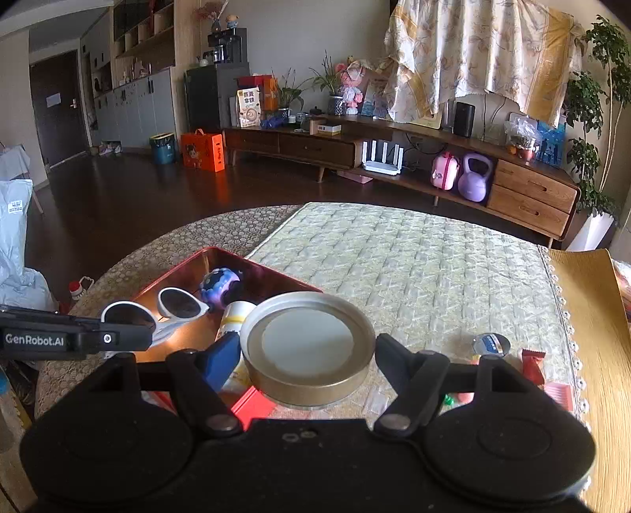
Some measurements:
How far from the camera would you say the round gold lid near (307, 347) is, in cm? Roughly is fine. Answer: About 14 centimeters.
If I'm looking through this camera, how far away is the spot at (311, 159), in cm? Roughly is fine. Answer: About 187 centimeters.
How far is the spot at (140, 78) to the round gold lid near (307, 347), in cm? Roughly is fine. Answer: About 363 centimeters.
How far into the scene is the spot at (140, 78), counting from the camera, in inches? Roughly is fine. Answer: About 93 inches.
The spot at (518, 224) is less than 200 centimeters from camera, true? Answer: Yes.
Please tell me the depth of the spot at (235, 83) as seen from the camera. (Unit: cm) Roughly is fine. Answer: About 200 centimeters.
